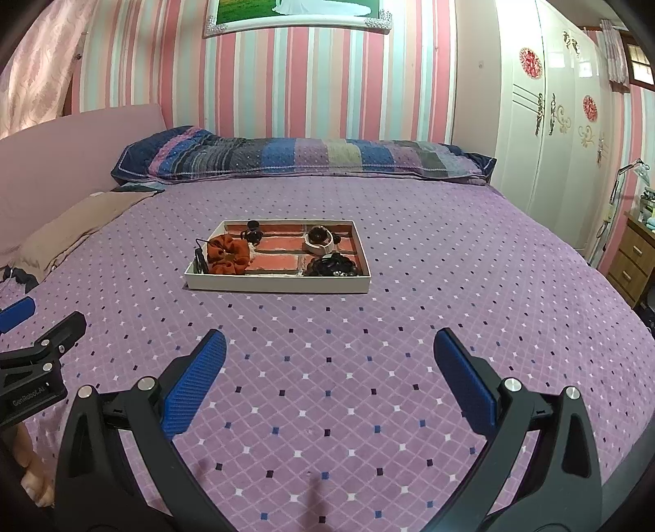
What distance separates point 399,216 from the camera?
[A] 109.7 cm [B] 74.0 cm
B
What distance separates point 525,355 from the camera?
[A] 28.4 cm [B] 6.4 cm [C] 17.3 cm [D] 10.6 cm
A
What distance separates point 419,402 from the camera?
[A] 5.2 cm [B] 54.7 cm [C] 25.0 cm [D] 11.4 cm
C
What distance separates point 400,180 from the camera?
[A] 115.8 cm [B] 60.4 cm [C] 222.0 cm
A
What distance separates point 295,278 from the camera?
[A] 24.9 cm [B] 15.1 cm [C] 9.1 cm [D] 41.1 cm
D
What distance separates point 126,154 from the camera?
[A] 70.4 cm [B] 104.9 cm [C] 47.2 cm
B
